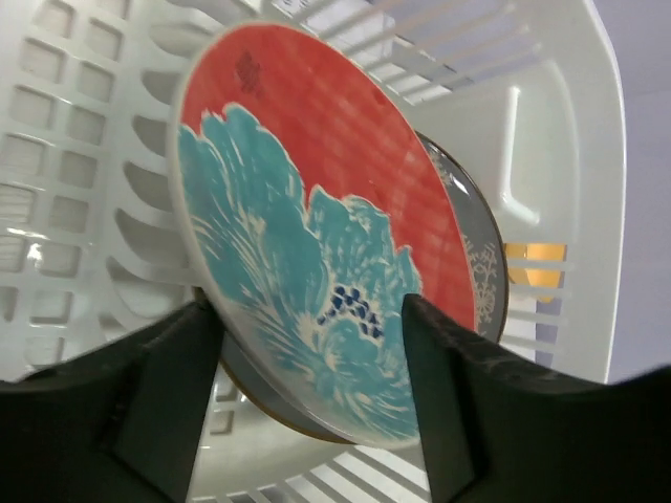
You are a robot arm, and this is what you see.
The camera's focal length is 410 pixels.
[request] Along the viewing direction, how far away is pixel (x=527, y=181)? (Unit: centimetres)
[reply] Roughly 29 cm.
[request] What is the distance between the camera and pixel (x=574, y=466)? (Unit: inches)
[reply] Roughly 2 in.
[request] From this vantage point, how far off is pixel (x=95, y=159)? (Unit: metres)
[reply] Roughly 0.20 m.
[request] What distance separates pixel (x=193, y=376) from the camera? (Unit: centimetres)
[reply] Roughly 11 cm.
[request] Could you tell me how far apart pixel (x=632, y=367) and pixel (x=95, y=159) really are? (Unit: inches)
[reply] Roughly 29 in.
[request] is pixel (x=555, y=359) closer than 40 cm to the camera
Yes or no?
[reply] Yes.
